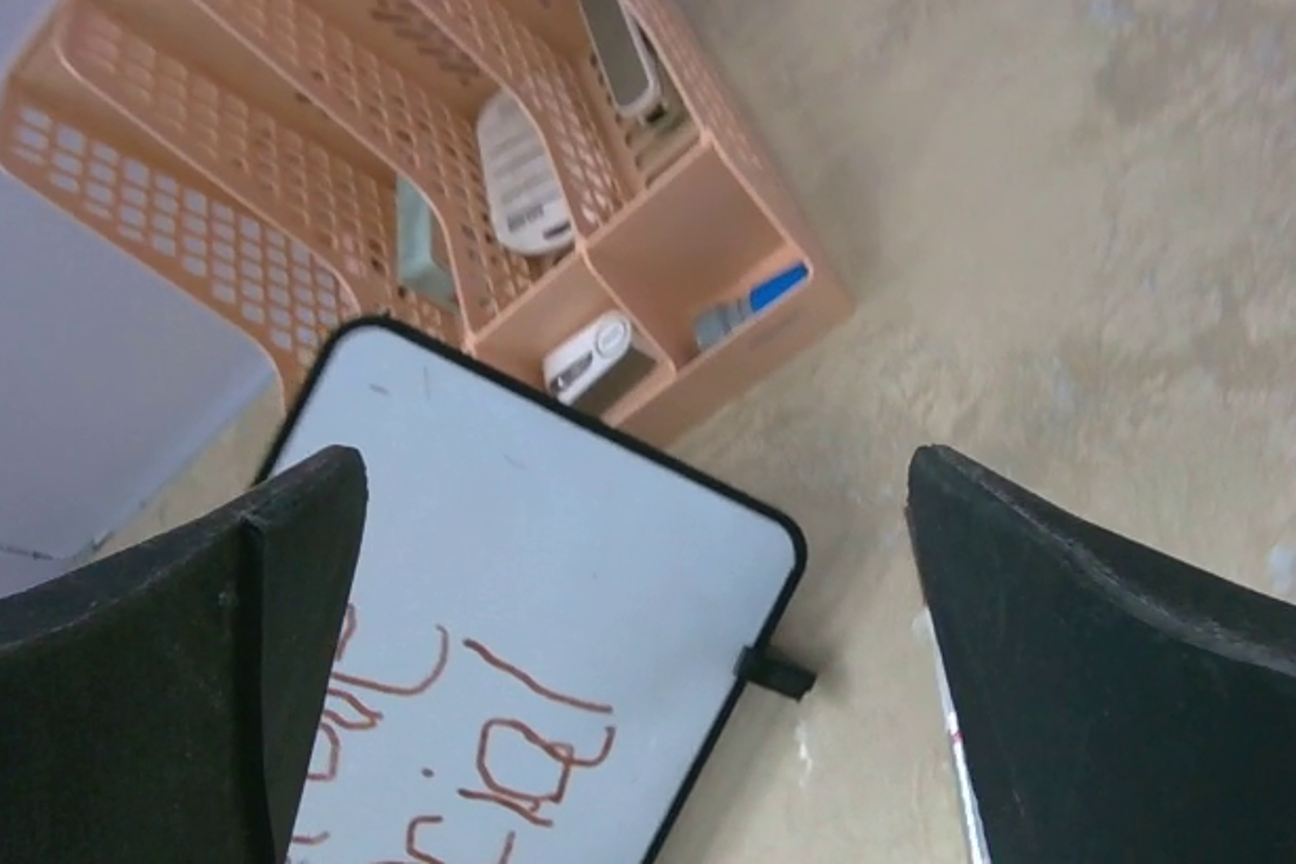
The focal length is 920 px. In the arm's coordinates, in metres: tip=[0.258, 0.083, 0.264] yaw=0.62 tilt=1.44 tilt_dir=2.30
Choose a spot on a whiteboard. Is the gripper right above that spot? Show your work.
Whiteboard: at (576, 578)
Going straight down, the gripper lands at: (1086, 687)
Gap right in the image ~ -0.155 m
Gap up in the image ~ 0.046 m
Image right, in the arm's axes = (cos(yaw), sin(yaw)) = (cos(0.62), sin(0.62)) = (0.814, 0.581)
Image up, in the arm's axes = (-sin(yaw), cos(yaw)) = (-0.581, 0.814)
Move = gap right * image right + gap up * image up = -0.155 * (0.814, 0.581) + 0.046 * (-0.581, 0.814) = (-0.153, -0.053) m
New position = tip + move = (0.258, 0.083) + (-0.153, -0.053) = (0.105, 0.030) m
Distance to move = sqrt((-0.153)**2 + (-0.053)**2) = 0.162 m
Lined up (within 0.02 m)? 0.162 >= 0.02, so no
